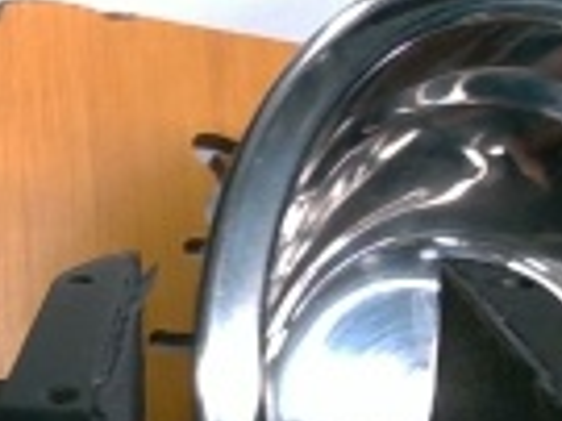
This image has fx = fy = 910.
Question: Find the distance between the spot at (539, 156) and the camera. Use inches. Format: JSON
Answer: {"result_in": 6.3}

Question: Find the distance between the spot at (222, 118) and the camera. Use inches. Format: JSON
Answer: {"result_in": 6.4}

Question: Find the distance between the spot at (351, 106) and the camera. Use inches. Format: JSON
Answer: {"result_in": 3.9}

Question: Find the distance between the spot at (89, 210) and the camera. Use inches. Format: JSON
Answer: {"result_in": 5.6}

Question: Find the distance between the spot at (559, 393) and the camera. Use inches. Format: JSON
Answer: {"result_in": 3.1}

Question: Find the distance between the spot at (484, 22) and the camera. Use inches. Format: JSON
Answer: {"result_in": 5.2}

